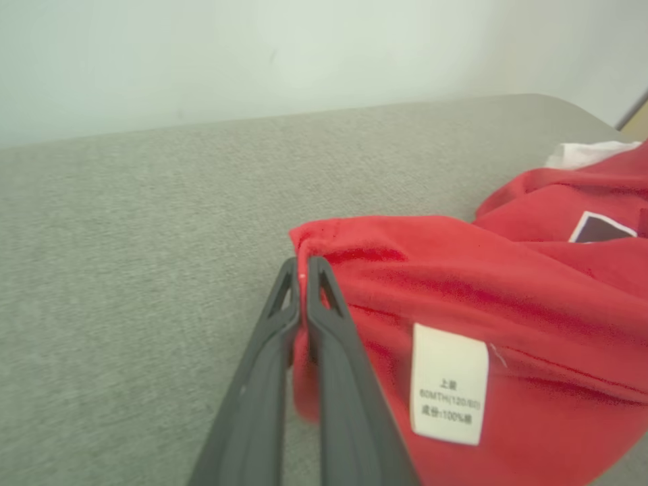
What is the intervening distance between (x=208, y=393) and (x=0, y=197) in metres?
0.182

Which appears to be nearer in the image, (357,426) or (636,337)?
(357,426)

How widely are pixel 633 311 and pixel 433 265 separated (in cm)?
7.9

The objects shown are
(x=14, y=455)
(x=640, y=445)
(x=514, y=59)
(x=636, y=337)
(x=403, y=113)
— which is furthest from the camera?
(x=514, y=59)

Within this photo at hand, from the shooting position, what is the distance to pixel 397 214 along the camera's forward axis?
22.9 cm

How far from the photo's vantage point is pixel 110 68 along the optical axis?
340mm

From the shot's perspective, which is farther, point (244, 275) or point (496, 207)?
point (496, 207)

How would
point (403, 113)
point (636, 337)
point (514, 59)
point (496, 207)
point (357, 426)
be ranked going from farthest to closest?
point (514, 59), point (403, 113), point (496, 207), point (636, 337), point (357, 426)

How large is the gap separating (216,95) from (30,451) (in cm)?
41.1

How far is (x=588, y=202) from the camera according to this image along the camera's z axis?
0.188 metres

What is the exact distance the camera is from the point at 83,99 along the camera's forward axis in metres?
0.346

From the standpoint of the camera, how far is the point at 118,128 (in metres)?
0.385

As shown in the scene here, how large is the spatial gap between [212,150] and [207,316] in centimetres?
14.8

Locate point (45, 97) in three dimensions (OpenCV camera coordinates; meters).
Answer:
(-0.294, -0.155, 0.326)

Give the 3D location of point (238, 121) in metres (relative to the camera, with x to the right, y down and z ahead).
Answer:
(-0.076, -0.109, 0.293)

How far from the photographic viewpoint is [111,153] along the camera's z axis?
230 mm

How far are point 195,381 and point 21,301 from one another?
9.3 cm

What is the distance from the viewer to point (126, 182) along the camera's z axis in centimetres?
20.8

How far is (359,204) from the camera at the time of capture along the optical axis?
0.228m

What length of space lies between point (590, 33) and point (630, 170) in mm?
706

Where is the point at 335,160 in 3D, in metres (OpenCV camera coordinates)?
(0.009, -0.065, 0.266)

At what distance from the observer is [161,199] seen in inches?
7.93

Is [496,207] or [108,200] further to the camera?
[496,207]
